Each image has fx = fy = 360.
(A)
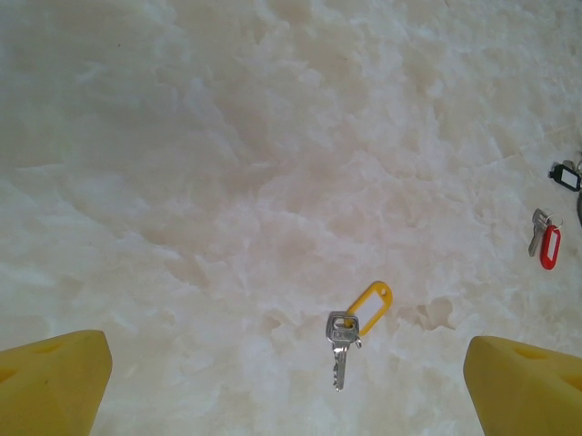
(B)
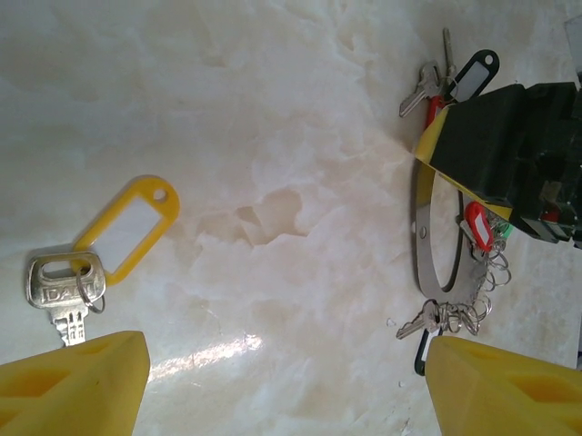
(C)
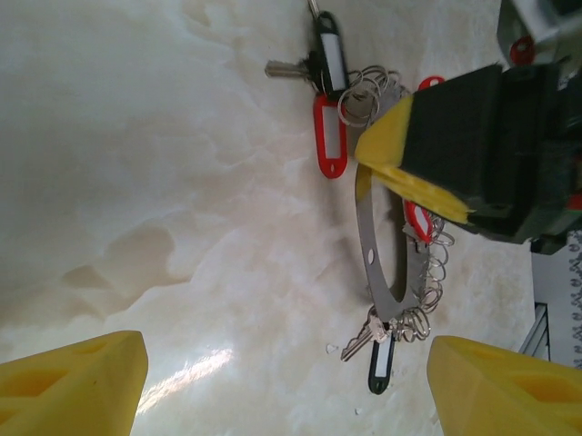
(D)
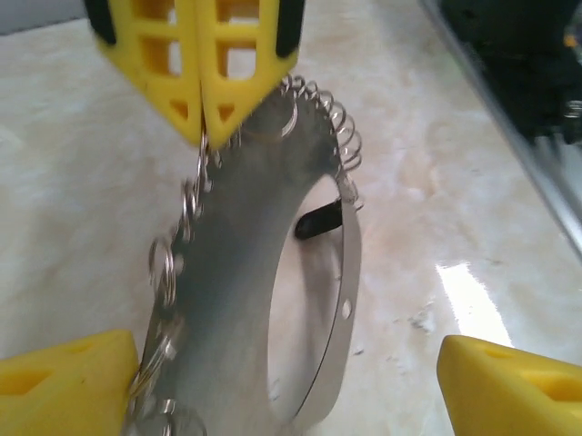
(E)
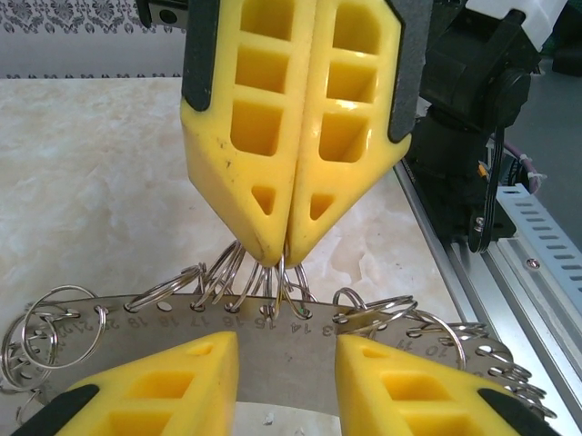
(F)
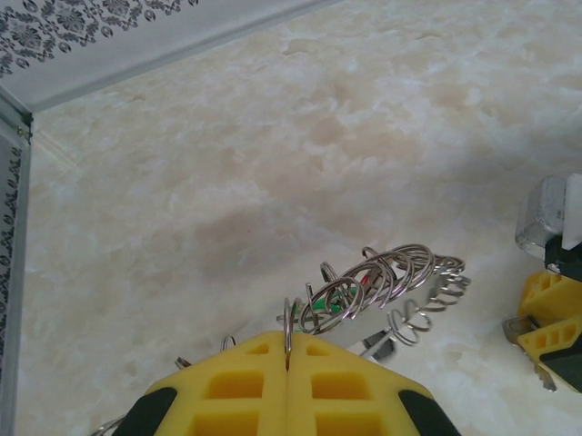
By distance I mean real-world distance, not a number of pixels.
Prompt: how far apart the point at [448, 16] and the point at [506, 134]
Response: Best guess: 7.3 in.

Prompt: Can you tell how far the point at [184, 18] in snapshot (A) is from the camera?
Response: The camera is 9.5 in from the point at [184, 18] in snapshot (A).

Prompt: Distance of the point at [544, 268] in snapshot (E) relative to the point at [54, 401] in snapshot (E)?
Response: About 13.7 in apart.

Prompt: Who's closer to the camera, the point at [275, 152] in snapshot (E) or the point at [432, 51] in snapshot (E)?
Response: The point at [275, 152] in snapshot (E) is nearer the lens.

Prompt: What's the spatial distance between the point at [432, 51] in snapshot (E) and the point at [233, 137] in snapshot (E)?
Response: About 10.7 in, straight-line.

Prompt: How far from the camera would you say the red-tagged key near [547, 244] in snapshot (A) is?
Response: 14.6 in from the camera.

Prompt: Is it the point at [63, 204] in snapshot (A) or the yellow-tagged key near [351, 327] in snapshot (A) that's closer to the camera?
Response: The point at [63, 204] in snapshot (A), I think.

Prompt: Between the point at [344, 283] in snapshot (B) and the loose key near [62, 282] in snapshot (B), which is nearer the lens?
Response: The loose key near [62, 282] in snapshot (B).

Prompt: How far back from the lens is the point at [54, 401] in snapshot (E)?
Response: That's 2.4 in.

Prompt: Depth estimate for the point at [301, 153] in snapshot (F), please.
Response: Roughly 14.8 in.

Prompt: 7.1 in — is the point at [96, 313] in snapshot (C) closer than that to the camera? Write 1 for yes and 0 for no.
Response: 1

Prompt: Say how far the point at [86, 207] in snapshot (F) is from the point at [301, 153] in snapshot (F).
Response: Roughly 9.7 in.

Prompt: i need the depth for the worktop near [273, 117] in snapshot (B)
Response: Around 7.0 in.

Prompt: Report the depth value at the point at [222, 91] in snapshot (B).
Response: I'd say 6.3 in.

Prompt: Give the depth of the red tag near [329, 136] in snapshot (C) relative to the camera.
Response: Estimated at 8.1 in.

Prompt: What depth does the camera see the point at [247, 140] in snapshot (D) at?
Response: The camera is 5.0 in from the point at [247, 140] in snapshot (D).

